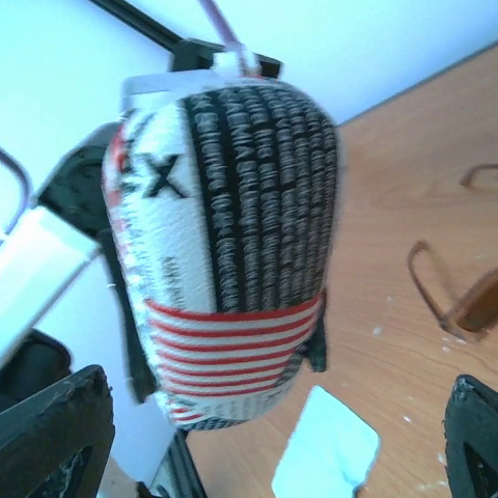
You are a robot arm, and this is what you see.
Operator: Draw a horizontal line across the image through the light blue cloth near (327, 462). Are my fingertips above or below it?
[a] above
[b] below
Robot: a
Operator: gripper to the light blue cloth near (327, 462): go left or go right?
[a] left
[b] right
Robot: b
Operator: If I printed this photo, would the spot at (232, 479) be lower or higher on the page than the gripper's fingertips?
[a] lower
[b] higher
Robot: a
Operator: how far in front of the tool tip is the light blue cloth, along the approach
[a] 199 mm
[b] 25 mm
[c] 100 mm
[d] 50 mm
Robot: a
